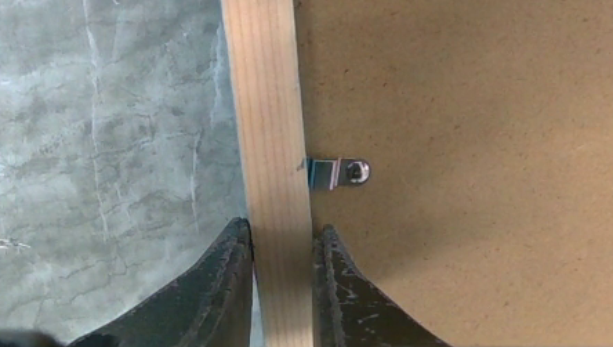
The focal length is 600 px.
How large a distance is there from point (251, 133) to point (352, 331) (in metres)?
0.07

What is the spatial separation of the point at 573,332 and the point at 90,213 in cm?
14.7

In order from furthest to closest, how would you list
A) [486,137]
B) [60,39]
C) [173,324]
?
[486,137]
[60,39]
[173,324]

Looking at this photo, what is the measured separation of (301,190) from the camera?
0.14 m

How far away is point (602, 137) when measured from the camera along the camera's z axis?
159mm

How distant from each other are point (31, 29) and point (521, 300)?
150 millimetres

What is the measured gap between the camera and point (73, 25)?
133 mm

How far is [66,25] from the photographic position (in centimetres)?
13.3

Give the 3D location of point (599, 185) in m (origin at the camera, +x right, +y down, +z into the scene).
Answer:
(0.082, 0.003, 0.165)

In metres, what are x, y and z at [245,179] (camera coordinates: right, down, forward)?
(-0.014, 0.001, 0.139)

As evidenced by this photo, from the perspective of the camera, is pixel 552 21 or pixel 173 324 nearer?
pixel 173 324

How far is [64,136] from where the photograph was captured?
0.14 metres

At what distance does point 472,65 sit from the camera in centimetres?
14.6

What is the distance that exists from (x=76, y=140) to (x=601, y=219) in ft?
0.47

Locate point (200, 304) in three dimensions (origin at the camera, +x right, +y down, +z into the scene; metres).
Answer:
(-0.016, 0.020, 0.092)

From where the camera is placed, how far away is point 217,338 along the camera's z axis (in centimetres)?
8.2

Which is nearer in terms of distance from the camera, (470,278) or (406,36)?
(406,36)

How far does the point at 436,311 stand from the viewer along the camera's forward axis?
0.17 metres

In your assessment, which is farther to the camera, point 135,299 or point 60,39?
point 135,299

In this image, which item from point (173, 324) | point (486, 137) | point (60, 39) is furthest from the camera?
point (486, 137)

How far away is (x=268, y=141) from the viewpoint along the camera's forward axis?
13.7 centimetres

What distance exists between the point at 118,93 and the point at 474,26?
0.09 metres

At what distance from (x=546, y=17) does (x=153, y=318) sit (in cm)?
11.5
